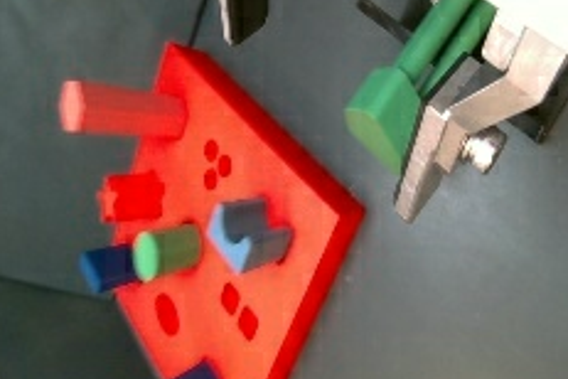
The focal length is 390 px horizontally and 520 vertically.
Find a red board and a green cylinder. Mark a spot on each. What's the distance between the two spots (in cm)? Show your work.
Red board: at (254, 326), depth ~ 35.1 cm
Green cylinder: at (161, 252), depth ~ 32.8 cm
Difference across the image ~ 9.4 cm
Depth difference = 35.1 - 32.8 = 2.3 cm
Distance = sqrt(difference across the image**2 + depth difference**2) = sqrt(9.4**2 + 2.3**2) = 9.7 cm
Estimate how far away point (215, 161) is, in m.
0.352
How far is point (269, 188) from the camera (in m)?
0.319
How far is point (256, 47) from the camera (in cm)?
38.5
